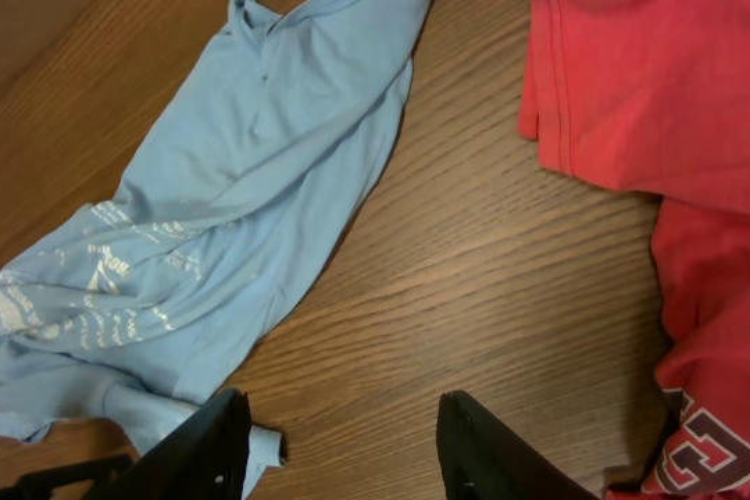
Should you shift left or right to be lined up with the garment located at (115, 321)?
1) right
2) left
2)
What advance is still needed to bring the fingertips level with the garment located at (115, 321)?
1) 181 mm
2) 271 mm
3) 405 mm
2)
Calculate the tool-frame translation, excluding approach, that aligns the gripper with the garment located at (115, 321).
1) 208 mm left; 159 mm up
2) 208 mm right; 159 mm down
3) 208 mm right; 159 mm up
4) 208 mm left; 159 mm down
4)
